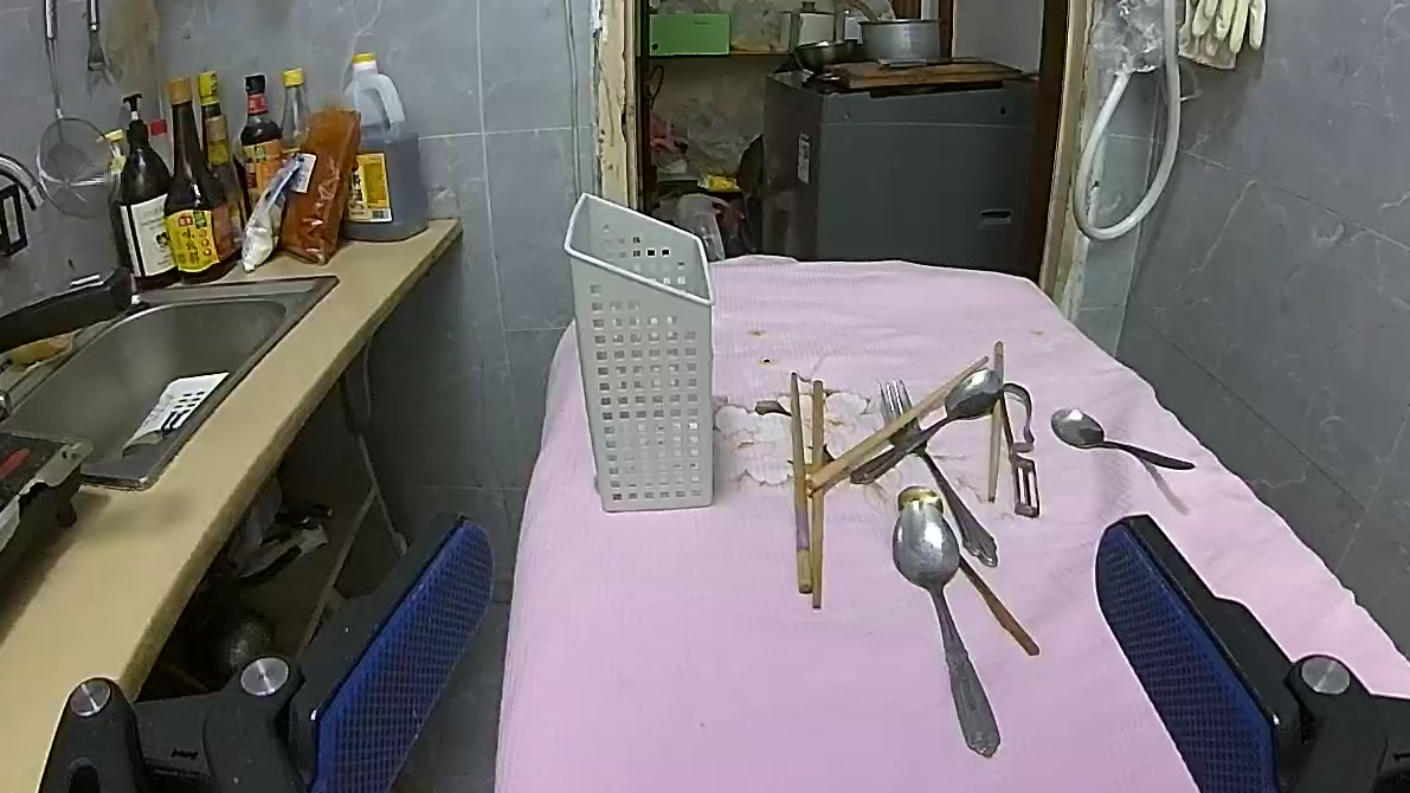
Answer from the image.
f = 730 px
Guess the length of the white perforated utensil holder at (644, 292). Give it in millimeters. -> approx. 192mm
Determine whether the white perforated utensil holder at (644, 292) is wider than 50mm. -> yes
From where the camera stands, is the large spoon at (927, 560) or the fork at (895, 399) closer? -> the large spoon
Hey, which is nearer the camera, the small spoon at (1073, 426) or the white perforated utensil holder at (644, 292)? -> the white perforated utensil holder
